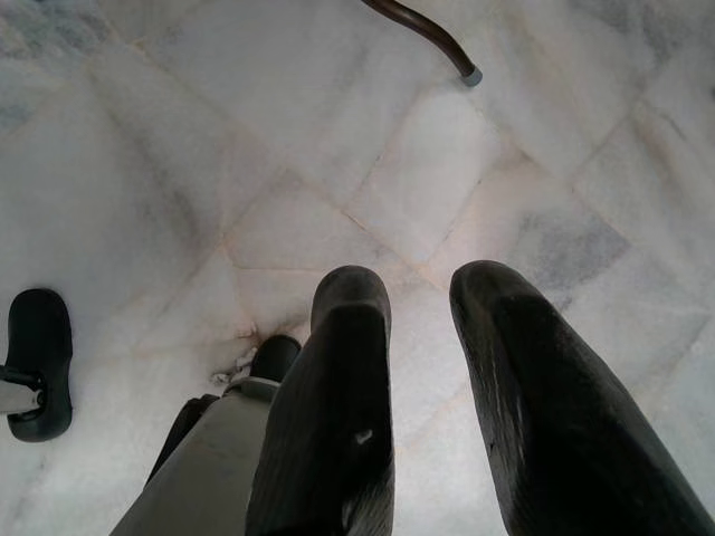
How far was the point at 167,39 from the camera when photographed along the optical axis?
0.644 m

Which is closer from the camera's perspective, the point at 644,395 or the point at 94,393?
the point at 94,393

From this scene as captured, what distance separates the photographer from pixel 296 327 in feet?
2.123

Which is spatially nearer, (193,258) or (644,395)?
(193,258)

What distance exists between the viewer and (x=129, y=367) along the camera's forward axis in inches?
24.34

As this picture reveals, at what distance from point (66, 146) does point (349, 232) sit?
16.25 inches

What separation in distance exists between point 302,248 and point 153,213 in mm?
214

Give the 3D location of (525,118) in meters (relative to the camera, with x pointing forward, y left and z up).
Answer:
(0.708, -0.264, 0.224)

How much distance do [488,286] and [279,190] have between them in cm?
59.4

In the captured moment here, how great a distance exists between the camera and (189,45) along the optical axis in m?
0.647

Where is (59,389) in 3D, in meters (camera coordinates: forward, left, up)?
(0.588, 0.393, -0.169)

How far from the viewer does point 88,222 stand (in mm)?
620

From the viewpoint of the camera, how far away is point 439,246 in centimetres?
68.1

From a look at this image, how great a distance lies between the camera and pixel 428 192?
26.82 inches

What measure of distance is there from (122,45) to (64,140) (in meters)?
0.158

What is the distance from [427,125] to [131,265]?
476 mm

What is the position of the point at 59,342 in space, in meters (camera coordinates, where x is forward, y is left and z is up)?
(0.593, 0.397, -0.109)

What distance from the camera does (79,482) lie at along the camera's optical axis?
0.607 m

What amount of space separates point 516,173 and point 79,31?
0.670 m

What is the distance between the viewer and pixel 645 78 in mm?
746

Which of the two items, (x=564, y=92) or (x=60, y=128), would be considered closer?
(x=60, y=128)
